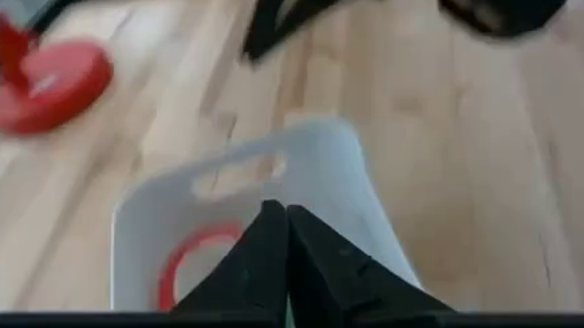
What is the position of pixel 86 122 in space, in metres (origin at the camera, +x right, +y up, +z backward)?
(-0.217, 0.044, -0.436)

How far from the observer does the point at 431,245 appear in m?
0.28

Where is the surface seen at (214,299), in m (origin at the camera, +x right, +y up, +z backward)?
(-0.011, -0.019, -0.061)

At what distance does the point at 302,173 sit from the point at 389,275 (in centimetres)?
19.1

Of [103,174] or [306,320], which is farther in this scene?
[103,174]

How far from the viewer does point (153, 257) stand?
243 mm

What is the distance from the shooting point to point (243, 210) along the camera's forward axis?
0.26 metres

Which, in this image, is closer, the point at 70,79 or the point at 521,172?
the point at 521,172

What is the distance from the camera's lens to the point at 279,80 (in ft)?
1.36

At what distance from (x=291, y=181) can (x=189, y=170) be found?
2.41 inches

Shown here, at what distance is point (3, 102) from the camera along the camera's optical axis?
0.45 metres

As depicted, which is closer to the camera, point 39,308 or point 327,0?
point 327,0

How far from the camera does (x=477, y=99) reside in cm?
35.0

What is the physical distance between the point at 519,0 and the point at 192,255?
0.652 ft

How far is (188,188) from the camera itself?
9.93 inches

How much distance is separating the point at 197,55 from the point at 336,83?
0.567 ft

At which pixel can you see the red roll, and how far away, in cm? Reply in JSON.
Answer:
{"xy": [193, 264], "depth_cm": 23.9}

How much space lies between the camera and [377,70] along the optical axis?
15.55 inches
